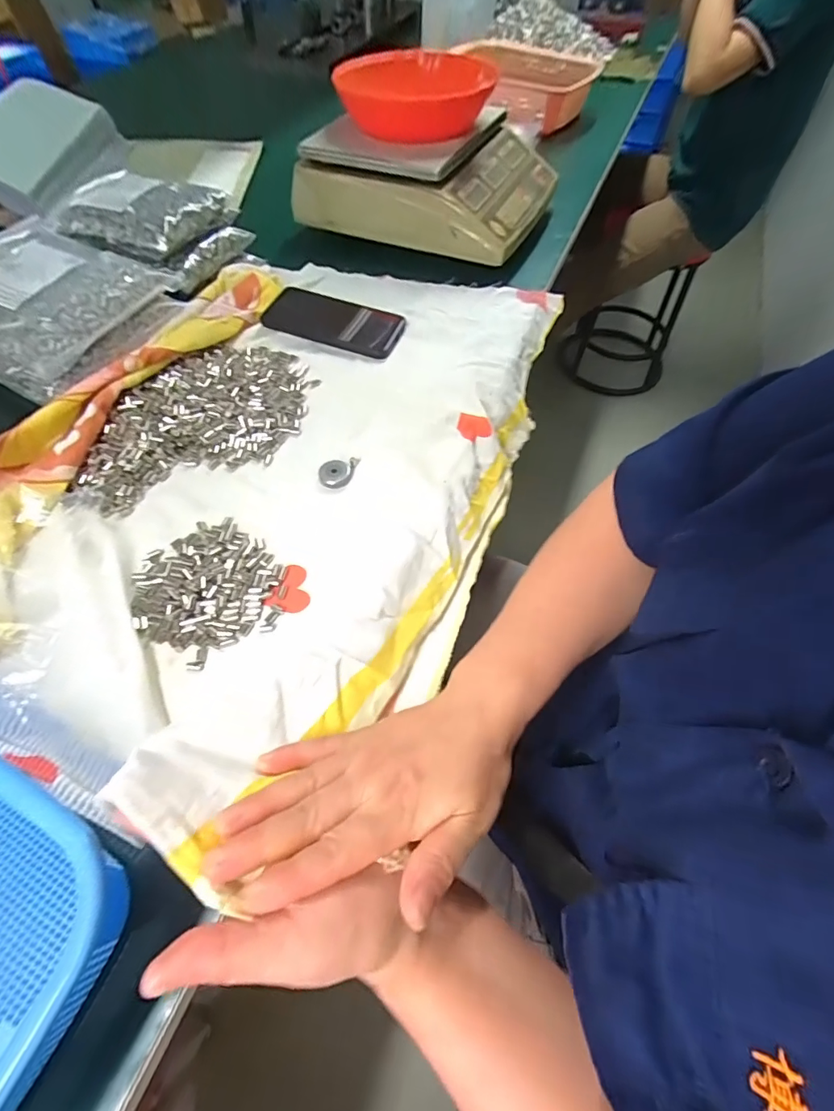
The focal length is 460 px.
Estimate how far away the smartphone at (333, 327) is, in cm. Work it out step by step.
Opposite edges: (269, 305), (398, 340)
True size across the view ≈ 16.4 cm
Size in pixels = √((398 - 269)² + (340 - 305)²) = 134 px
Distance = focal length × true size / size in pixels = 460 × 16.4 / 134 = 56.3 cm
